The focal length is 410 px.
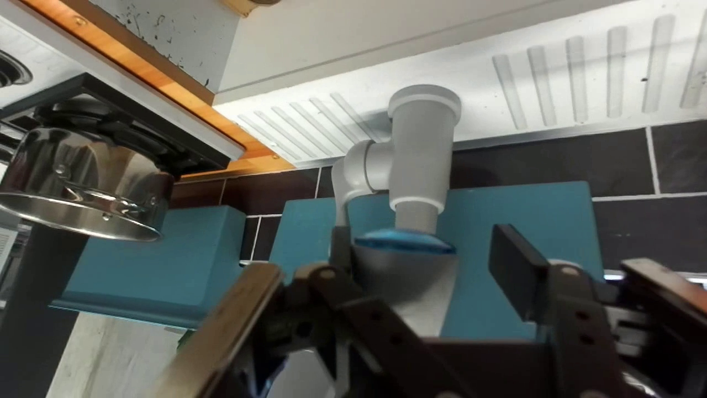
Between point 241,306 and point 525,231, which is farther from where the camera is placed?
point 525,231

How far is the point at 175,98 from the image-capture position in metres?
0.322

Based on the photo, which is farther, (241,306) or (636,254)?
(636,254)

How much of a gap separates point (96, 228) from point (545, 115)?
36.5 cm

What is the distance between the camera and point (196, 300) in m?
0.364

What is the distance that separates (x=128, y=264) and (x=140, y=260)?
17mm

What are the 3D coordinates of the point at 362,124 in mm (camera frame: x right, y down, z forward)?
(7, -59, 317)

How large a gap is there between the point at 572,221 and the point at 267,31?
256mm

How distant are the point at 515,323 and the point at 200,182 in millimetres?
389

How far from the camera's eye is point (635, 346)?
0.378 feet

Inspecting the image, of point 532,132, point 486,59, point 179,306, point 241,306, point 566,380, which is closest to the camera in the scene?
point 566,380

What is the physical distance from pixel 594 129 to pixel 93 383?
0.648m

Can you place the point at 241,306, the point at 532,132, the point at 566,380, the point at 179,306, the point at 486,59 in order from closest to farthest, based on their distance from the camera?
the point at 566,380
the point at 241,306
the point at 486,59
the point at 532,132
the point at 179,306

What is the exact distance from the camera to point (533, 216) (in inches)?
9.69

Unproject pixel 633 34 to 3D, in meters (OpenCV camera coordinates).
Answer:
(0.137, -0.081, 0.199)

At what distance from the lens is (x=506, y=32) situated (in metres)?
0.208

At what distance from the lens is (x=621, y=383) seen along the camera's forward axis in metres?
0.073

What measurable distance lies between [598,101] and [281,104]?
0.700ft

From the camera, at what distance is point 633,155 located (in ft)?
0.861

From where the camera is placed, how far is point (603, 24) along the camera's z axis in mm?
196

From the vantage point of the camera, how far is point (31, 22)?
0.804ft

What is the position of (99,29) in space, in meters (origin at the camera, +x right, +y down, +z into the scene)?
(-0.161, -0.108, 0.257)
